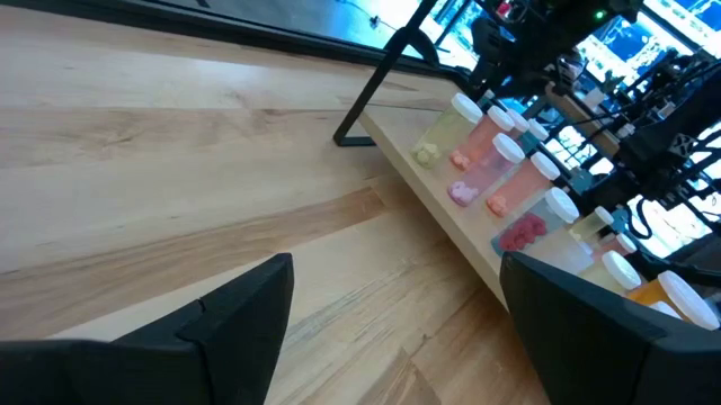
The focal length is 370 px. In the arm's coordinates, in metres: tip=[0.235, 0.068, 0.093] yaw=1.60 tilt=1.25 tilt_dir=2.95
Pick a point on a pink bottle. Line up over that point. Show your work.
Pink bottle: at (501, 156)
Where the gripper would land: (257, 387)
Offset right in the image ≈ 0.114 m
Offset up in the image ≈ 0.157 m
Image right, in the arm's axes = (cos(yaw), sin(yaw)) = (cos(1.60), sin(1.60)) = (-0.029, 1.000)
Image up, in the arm's axes = (-sin(yaw), cos(yaw)) = (-1.000, -0.029)
Move = offset right × image right + offset up × image up = 0.114 × (-0.029, 1.000) + 0.157 × (-1.000, -0.029) = (-0.160, 0.109) m
New position = tip + move = (0.235, 0.068) + (-0.160, 0.109) = (0.075, 0.177) m
Length of the move = √((-0.160)² + 0.109²) = 0.194 m
Lined up to begin with (within 0.02 m)? 0.194 ≥ 0.02, so no
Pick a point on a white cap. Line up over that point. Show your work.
White cap: at (559, 201)
Where the gripper would land: (257, 387)
Offset right in the image ≈ 0.149 m
Offset up in the image ≈ 0.121 m
Image right, in the arm's axes = (cos(yaw), sin(yaw)) = (cos(1.60), sin(1.60)) = (-0.029, 1.000)
Image up, in the arm's axes = (-sin(yaw), cos(yaw)) = (-1.000, -0.029)
Move = offset right × image right + offset up × image up = 0.149 × (-0.029, 1.000) + 0.121 × (-1.000, -0.029) = (-0.125, 0.145) m
New position = tip + move = (0.235, 0.068) + (-0.125, 0.145) = (0.110, 0.213) m
Length of the move = √((-0.125)² + 0.145²) = 0.191 m
Lined up to begin with (within 0.02 m)? 0.191 ≥ 0.02, so no
